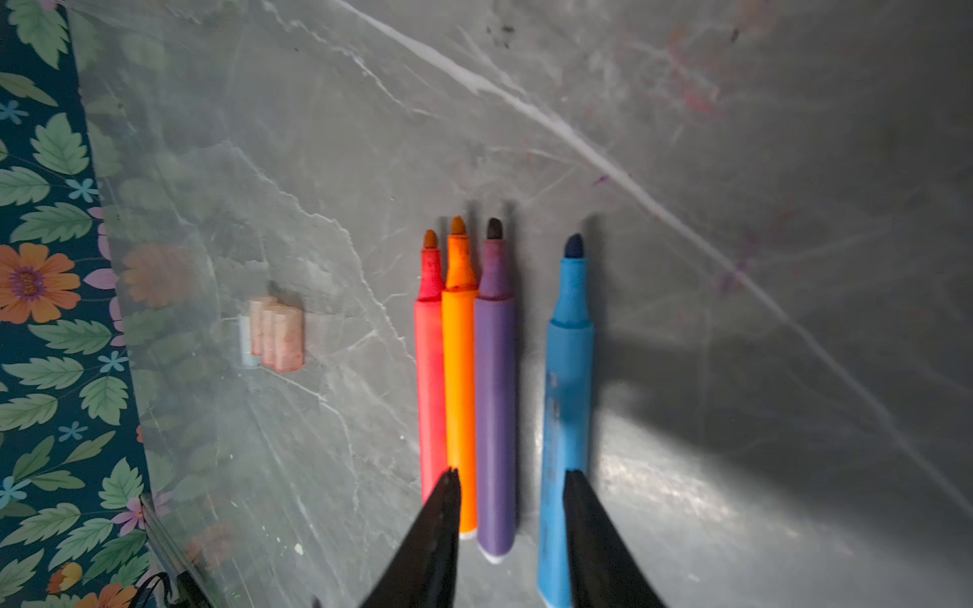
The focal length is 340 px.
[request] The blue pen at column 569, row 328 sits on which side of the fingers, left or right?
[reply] right
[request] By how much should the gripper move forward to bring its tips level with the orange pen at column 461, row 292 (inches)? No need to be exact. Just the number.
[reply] 2
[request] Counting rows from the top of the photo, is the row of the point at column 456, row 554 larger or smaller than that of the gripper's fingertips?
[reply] Larger
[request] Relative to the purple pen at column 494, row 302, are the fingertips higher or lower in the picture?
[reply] Lower
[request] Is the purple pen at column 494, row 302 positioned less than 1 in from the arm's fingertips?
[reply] No
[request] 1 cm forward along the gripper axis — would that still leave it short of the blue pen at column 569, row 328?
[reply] Yes
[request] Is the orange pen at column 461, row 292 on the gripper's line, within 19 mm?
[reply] No
